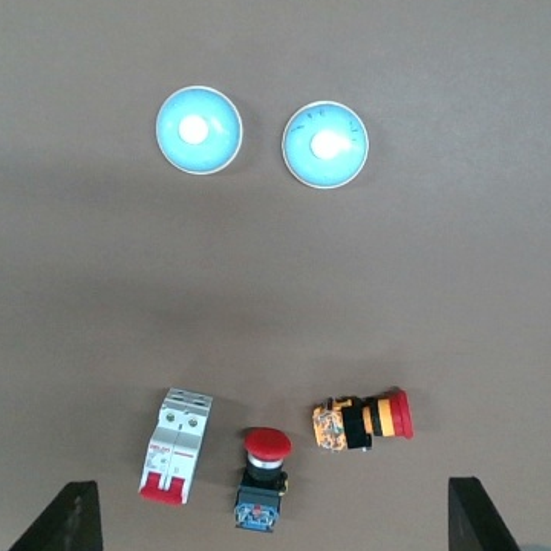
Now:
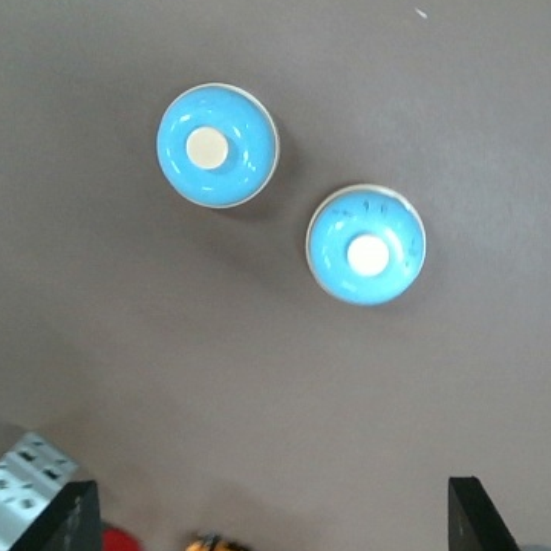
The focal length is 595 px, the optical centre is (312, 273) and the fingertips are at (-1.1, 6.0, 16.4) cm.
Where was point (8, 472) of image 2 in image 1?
[171, 408]
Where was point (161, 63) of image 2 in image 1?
[137, 97]
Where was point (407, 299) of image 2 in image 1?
[370, 166]
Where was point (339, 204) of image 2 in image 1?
[293, 125]
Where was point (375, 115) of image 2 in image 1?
[289, 59]
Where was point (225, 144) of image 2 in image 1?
[204, 124]
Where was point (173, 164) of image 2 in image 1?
[178, 153]
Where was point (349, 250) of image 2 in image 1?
[313, 148]
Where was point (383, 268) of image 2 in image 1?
[343, 152]
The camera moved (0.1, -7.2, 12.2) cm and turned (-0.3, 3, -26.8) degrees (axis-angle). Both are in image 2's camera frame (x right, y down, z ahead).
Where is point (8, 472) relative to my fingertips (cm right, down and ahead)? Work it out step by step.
Match in image 1: (171, 408)
Lens distortion: small
Corrected for the turn = (171, 408) rotated by (0.3, -3, 26.8) degrees = (93, 321)
Shift in y = 321 - 472 = -151 px
Pixels from centre = 321 - 273 = 48 px
Depth = (focal length * move down - pixels from centre * move ahead) / shift = (595 * (-7.2) - 48 * 12.2) / (-151) = (-4284 - 585.6) / (-151) = -4869.6 / (-151) = 32.2 cm
Right of the camera ~ -16.6 cm
Down from the camera ~ 10.9 cm
Offset = (right, down, depth) - fingertips = (-16.6, 10.9, 32.2) - (-1.1, 6.0, 16.4) = (-15.5, 4.9, 15.8) cm
Between the fingers? no
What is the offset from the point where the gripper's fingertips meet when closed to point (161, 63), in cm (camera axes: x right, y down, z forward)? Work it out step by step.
Match in image 1: (137, 97)
Lens distortion: small
Corrected for the turn = (137, 97) rotated by (0.3, -3, 26.8) degrees = (205, 23)
Shift in x = 205 - 161 = 44 px
Pixels from centre = 205 - 312 = -107 px
Depth = (focal length * move right - pixels from centre * move ahead) / shift = (595 * 0.1 - (-107) * 12.2) / 44 = (59.5 - (-1305.4)) / 44 = 1364.9 / 44 = 31.0 cm
Right of the camera ~ -8.0 cm
Down from the camera ~ -11.1 cm
Offset = (right, down, depth) - fingertips = (-8.0, -11.1, 31.0) - (-1.1, 6.0, 16.4) = (-6.9, -17.1, 14.6) cm
Between the fingers? no
